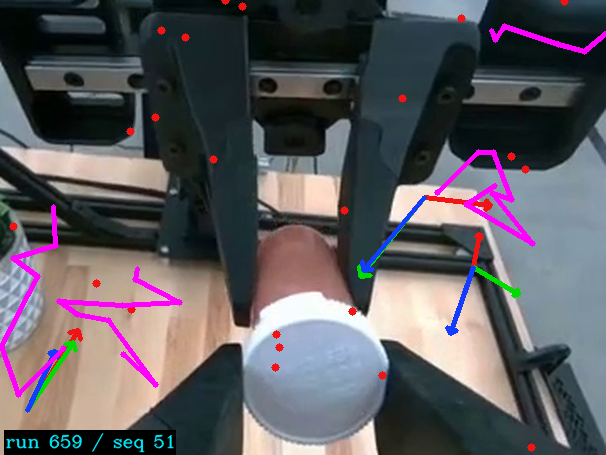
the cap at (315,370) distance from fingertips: 0.016 meters
